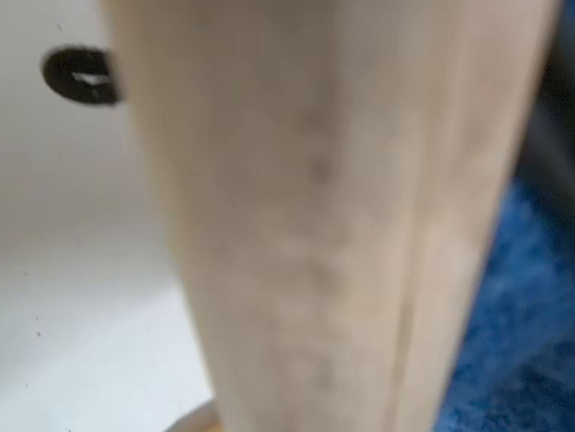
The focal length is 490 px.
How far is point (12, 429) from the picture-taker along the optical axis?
177mm

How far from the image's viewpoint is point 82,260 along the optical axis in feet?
0.693

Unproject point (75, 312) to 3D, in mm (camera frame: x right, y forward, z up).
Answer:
(-83, 203, -36)

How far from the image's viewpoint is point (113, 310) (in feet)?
0.700

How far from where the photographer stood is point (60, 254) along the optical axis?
20.6cm

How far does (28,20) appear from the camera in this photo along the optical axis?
0.230 meters

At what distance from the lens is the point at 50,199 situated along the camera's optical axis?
0.211 metres

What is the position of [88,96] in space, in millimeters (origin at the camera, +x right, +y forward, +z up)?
(-91, 237, 52)

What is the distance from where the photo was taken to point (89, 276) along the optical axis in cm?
21.1

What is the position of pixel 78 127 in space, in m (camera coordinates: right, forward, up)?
(-0.092, 0.229, 0.037)

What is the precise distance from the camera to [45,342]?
19.2 cm

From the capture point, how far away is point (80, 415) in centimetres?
19.2
